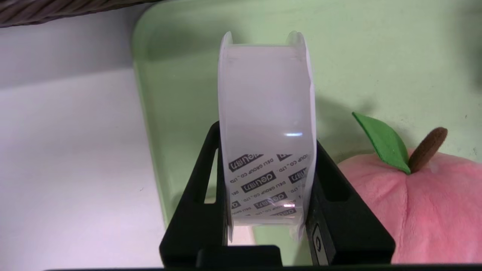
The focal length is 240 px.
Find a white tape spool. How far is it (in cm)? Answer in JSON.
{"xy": [265, 82], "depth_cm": 13.0}
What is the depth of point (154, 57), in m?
0.206
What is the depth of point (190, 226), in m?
0.104
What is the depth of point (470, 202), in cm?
13.2
